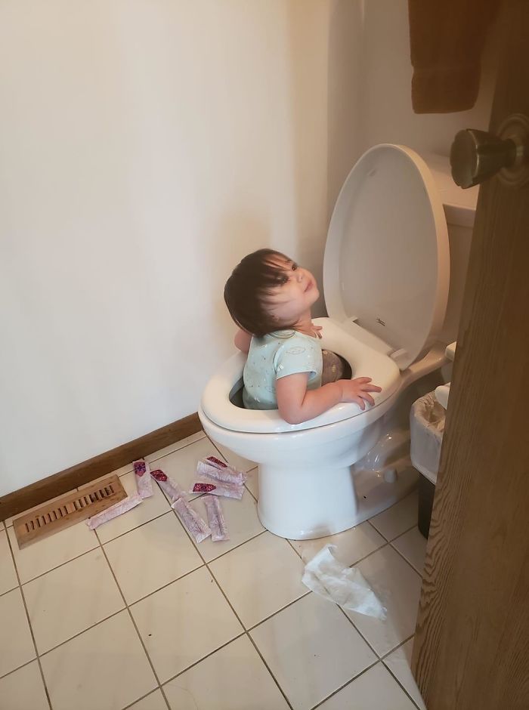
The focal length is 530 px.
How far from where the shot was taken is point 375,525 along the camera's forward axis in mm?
1322

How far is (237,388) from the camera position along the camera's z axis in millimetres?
1232

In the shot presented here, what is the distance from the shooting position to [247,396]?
1188 mm

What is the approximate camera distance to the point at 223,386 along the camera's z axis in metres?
1.17

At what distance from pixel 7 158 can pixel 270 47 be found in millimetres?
643

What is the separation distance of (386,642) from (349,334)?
66cm

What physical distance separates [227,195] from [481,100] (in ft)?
2.02

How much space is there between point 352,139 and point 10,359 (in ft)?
3.46

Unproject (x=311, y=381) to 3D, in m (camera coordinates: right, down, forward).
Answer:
(0.10, 0.06, 1.11)

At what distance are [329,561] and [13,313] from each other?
93 centimetres

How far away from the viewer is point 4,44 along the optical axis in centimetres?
99

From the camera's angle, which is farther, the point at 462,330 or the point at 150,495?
the point at 150,495

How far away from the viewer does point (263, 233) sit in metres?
1.45

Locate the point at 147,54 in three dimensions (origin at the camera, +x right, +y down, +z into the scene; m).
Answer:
(-0.25, -0.64, 1.12)

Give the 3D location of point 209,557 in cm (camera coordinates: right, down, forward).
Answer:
(-13, 50, 130)

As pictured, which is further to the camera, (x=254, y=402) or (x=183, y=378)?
(x=183, y=378)

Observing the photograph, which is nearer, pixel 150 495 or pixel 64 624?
pixel 64 624

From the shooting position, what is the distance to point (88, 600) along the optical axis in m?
1.24

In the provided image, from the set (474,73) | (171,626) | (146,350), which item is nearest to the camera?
(474,73)

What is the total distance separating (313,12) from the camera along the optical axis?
1.24 metres

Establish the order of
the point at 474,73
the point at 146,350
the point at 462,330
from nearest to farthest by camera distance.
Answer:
the point at 462,330
the point at 474,73
the point at 146,350

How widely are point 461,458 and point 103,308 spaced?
96 centimetres

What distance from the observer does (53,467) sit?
1477 mm
